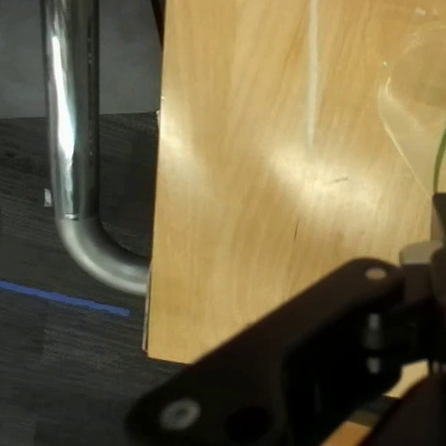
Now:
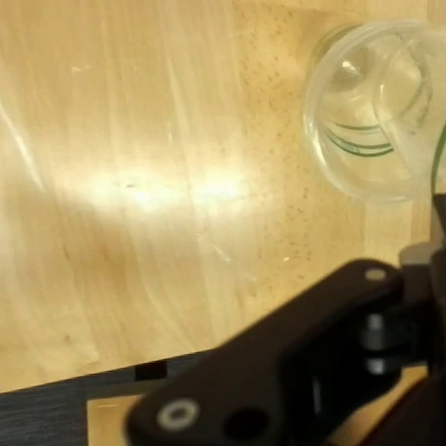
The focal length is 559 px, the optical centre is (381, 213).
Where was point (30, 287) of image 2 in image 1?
[239, 254]
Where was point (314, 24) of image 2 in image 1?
out of view
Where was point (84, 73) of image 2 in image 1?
[426, 19]
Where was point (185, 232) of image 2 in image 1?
hidden
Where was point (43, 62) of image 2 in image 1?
out of view
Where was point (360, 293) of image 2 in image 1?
on the gripper
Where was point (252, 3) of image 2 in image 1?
out of view
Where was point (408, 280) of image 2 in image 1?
on the gripper
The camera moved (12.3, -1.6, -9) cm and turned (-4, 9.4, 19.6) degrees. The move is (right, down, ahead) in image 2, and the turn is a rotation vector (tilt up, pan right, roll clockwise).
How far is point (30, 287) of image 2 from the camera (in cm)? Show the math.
Match in image 1: (239, 254)
Lens distortion: small
Corrected for the turn = (239, 254) rotated by (4, -9.4, -19.6) degrees = (156, 280)
Parallax in x = 156 - 30 = 126 px
Pixels from centre = 156 - 381 = -225 px
Depth = (focal length * move right - pixels from centre * move ahead) / parallax = (559 * 12.3 - (-225) * (-9)) / 126 = (6875.7 - 2025) / 126 = 4850.7 / 126 = 38.5 cm
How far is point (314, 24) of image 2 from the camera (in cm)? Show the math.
Match in image 1: out of view, so can't triangulate
Depth by eye ≈ 36.2 cm
